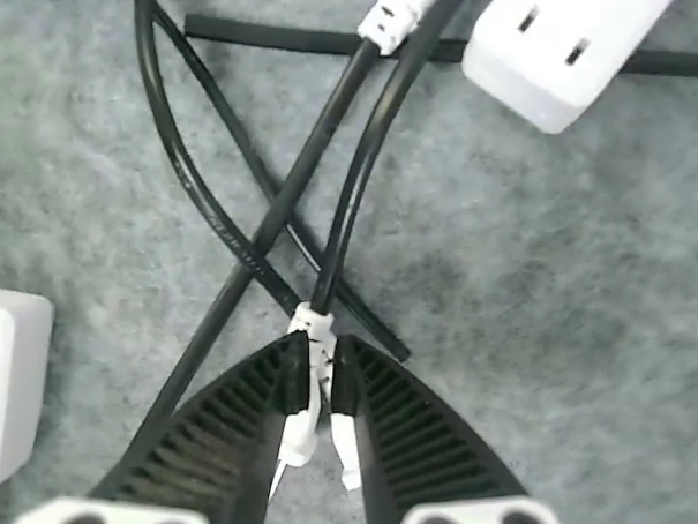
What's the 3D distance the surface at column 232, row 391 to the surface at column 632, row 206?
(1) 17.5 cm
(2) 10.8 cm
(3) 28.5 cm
(2) 10.8 cm
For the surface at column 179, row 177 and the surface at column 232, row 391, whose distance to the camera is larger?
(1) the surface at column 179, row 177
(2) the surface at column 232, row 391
(1) the surface at column 179, row 177
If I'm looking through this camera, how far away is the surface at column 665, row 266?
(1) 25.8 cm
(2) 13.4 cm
(2) 13.4 cm
